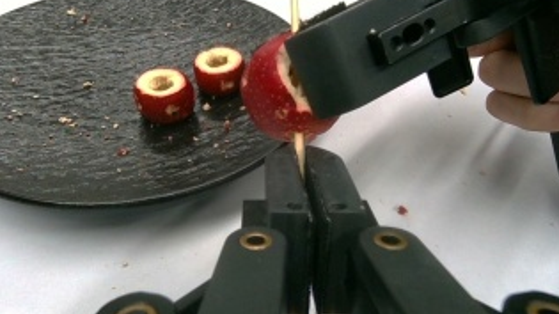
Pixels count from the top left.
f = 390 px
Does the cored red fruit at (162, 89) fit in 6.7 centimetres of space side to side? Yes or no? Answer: yes
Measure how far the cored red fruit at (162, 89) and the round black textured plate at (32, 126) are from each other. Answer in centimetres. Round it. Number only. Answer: 7
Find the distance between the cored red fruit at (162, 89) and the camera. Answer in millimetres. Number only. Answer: 201
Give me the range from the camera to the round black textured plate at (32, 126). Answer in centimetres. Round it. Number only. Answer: 19
